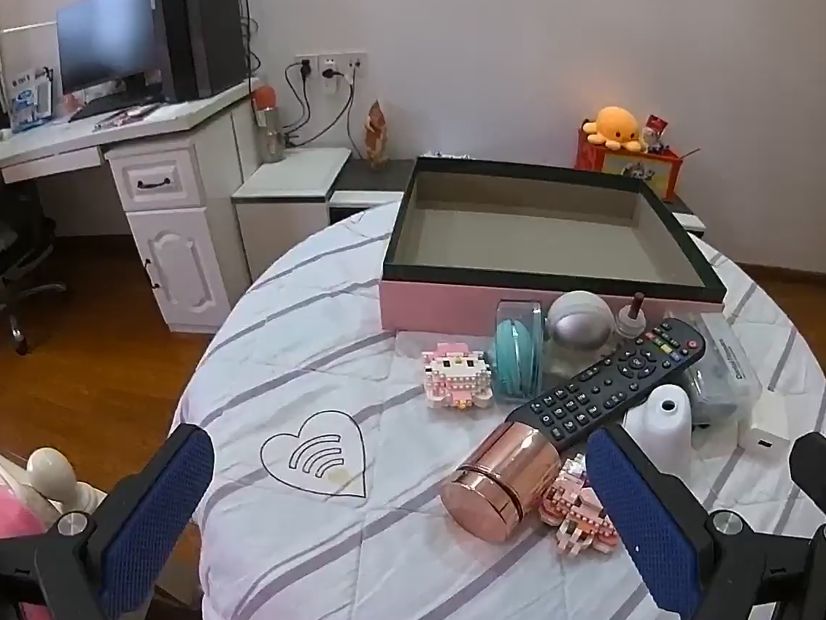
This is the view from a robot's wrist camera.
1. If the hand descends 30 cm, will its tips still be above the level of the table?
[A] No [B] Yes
[A] No
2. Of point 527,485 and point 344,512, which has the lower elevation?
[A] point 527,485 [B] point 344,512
[B] point 344,512
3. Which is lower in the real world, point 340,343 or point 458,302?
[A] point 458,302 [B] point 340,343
[B] point 340,343
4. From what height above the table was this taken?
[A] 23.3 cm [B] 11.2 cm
[A] 23.3 cm
